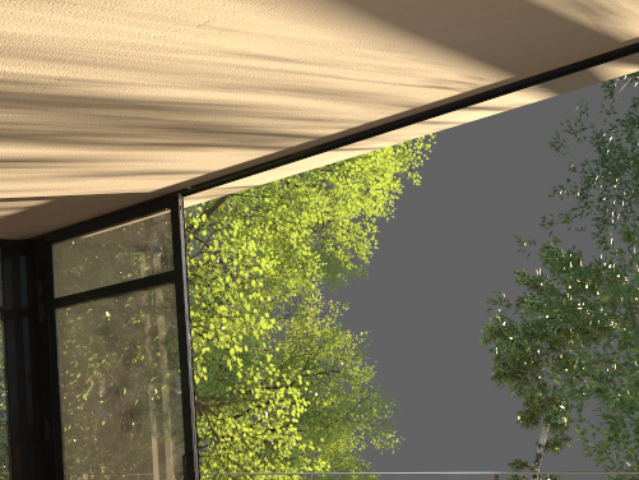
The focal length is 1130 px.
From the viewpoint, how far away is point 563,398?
24.0 metres

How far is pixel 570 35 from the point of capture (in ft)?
12.5

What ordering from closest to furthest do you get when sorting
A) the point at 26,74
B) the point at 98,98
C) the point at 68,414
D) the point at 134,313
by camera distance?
the point at 26,74, the point at 98,98, the point at 134,313, the point at 68,414

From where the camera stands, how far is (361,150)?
631 centimetres

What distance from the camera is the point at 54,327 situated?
7768 mm

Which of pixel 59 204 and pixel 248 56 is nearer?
pixel 248 56

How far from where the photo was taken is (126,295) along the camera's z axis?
278 inches

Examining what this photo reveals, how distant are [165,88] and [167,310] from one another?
3258mm

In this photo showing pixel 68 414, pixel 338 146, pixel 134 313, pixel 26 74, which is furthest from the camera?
pixel 68 414

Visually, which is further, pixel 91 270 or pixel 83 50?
pixel 91 270

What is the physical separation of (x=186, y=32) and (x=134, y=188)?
330 centimetres

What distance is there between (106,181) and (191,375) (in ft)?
4.54

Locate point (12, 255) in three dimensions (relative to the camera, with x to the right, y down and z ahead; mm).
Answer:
(-2080, 119, 7982)

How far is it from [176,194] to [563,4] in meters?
3.70

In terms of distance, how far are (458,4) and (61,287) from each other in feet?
16.9

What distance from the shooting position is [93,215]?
721 centimetres

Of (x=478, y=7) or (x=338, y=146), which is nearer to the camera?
(x=478, y=7)

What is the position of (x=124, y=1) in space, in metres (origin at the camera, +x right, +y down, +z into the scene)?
(-0.42, -0.51, 2.54)

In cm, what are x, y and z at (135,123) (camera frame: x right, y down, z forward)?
(-64, -41, 411)

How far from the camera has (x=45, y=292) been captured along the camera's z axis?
795cm

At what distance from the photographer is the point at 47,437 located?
25.8ft

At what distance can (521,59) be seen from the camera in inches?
163

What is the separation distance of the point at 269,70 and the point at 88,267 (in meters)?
4.14
